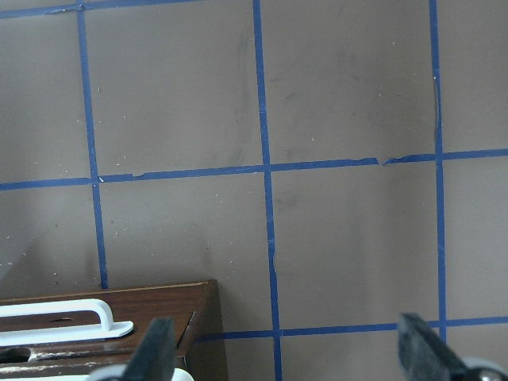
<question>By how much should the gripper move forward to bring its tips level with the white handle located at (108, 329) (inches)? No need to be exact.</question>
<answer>around 9 inches</answer>
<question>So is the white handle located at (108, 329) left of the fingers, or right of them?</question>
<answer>left</answer>
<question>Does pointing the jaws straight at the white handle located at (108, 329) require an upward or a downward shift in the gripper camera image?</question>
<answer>down</answer>
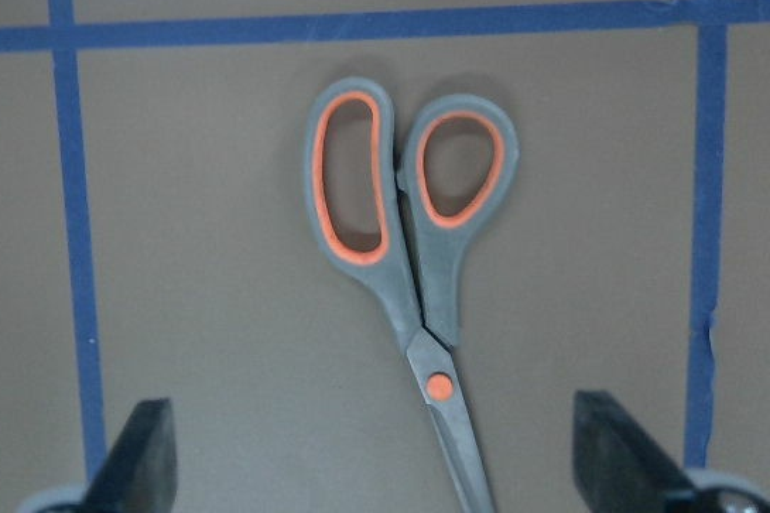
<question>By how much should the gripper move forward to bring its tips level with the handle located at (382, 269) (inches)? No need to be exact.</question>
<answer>around 4 inches</answer>
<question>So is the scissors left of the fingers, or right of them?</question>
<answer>right</answer>
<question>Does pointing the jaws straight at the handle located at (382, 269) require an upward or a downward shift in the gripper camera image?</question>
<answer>up</answer>
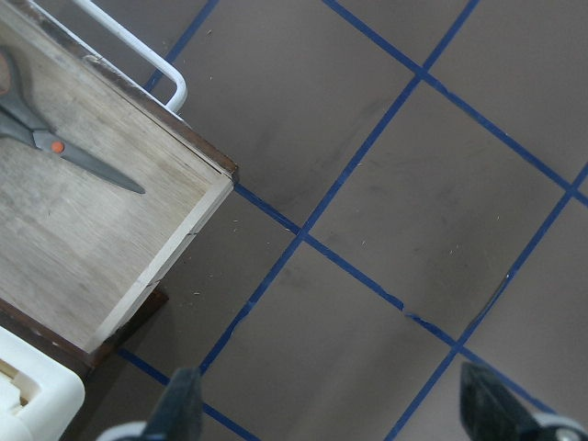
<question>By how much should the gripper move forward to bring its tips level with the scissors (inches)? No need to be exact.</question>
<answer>around 8 inches</answer>
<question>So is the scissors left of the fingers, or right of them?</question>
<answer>left</answer>
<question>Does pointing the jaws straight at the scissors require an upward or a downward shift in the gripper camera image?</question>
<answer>up</answer>
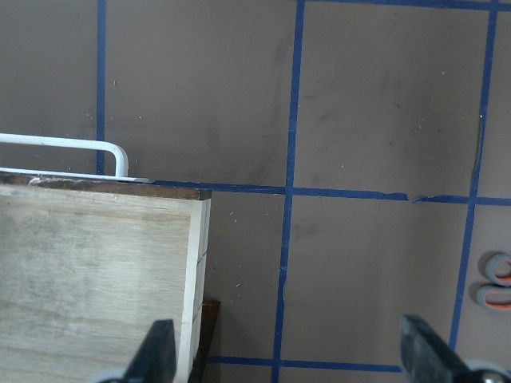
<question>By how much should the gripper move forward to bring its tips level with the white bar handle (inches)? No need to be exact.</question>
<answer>around 7 inches</answer>
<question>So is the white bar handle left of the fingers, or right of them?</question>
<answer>left</answer>
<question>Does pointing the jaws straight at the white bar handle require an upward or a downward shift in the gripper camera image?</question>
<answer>up</answer>
